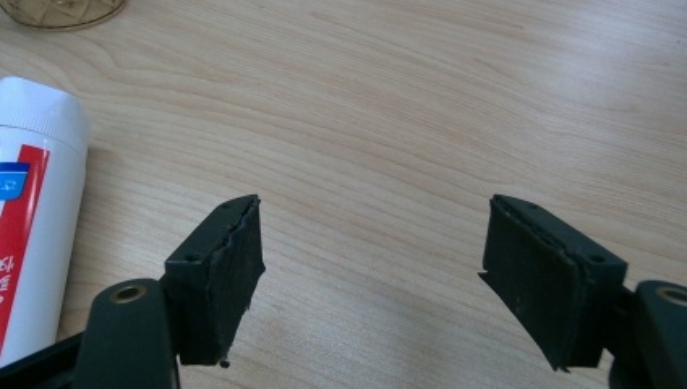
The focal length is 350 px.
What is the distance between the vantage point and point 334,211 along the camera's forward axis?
0.153 m

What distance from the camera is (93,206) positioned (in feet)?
0.483

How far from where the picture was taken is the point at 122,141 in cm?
16.8

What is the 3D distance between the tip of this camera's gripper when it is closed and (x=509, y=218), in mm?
42

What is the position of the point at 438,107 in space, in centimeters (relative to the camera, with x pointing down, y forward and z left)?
(-4.8, 19.6, -5.3)

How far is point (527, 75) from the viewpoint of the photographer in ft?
0.718

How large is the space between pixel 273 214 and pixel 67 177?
76 millimetres

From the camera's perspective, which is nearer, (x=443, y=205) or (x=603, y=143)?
(x=443, y=205)

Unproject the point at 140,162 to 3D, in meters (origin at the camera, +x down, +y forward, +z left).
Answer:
(-0.014, 0.162, 0.094)

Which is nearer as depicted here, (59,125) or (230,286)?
(230,286)

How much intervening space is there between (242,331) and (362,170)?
0.086 metres

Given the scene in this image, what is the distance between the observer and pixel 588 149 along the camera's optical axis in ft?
0.607

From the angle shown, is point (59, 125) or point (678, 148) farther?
point (678, 148)

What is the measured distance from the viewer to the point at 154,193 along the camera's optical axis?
15.3 centimetres

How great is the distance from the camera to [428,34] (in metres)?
0.239

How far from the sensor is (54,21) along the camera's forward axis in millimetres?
212

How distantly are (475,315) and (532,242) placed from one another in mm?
65

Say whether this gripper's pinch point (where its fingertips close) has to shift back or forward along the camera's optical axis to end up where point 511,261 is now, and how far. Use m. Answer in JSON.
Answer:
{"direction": "back", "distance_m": 0.027}

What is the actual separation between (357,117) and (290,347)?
11.8 cm

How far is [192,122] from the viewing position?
0.179 metres

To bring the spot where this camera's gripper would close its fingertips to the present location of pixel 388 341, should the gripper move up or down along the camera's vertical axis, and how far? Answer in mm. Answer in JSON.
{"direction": "down", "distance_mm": 45}

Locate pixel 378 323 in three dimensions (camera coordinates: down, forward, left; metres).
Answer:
(0.047, 0.127, -0.013)

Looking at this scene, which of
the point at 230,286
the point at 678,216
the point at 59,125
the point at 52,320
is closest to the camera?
the point at 230,286

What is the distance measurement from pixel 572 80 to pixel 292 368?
0.231 m

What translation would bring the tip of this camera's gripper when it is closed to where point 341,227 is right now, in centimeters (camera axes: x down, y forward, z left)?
(0.8, 3.6, 1.0)

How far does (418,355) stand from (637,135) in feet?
0.586

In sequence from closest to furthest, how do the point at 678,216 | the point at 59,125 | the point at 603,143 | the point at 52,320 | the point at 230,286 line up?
the point at 230,286 → the point at 52,320 → the point at 59,125 → the point at 678,216 → the point at 603,143
